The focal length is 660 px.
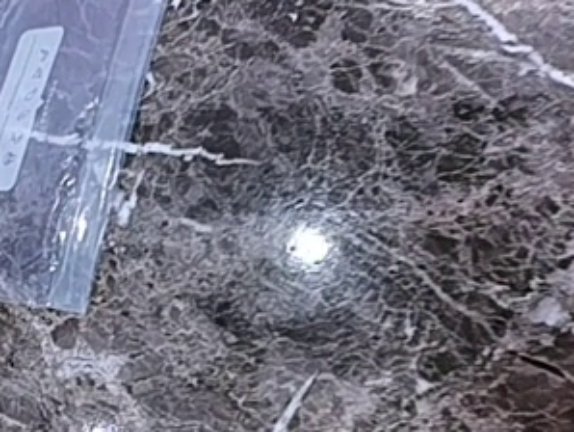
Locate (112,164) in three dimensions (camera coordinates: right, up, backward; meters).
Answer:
(-0.086, 0.026, -0.320)

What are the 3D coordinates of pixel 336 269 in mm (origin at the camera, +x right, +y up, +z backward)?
(19, -20, -256)

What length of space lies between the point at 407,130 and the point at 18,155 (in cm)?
22.0

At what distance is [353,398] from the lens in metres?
0.235

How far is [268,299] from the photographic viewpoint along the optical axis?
0.859ft

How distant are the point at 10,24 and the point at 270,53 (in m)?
0.212

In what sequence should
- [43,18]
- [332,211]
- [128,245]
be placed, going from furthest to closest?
[43,18], [128,245], [332,211]

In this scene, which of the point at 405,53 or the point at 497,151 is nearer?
the point at 497,151

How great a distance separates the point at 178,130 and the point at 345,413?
0.515 feet

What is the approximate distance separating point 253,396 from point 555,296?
0.120m

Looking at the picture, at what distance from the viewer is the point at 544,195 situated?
234 mm

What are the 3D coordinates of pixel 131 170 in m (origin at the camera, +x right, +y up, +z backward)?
(-0.075, 0.022, -0.315)

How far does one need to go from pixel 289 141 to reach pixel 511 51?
10.3 centimetres

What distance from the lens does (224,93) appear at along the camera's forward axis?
309mm

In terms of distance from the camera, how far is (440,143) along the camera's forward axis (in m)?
0.258

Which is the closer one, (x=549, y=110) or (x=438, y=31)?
(x=549, y=110)

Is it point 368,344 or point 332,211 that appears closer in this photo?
point 368,344

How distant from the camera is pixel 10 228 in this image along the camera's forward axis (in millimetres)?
337

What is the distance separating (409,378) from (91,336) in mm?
146

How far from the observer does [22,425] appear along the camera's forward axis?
287 millimetres

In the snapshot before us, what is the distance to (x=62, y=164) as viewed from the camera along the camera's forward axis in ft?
1.103

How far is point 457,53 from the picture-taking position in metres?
0.268

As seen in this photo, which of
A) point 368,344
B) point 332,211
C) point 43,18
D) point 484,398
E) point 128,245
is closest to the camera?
point 484,398
